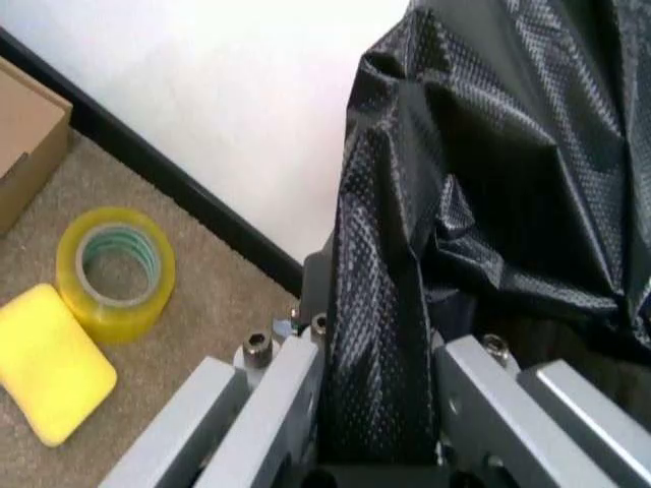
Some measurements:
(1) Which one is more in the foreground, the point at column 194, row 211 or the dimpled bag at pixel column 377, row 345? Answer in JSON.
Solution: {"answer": "dimpled bag at pixel column 377, row 345"}
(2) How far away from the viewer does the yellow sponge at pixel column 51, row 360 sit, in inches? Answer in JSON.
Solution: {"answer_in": 12.5}
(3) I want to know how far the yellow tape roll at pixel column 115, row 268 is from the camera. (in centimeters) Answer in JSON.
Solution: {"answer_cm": 40.9}
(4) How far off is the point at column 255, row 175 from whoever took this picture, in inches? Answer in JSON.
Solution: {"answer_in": 20.2}
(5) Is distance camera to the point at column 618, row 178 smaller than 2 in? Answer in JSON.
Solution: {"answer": false}
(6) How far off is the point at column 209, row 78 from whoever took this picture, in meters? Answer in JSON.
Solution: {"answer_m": 0.450}
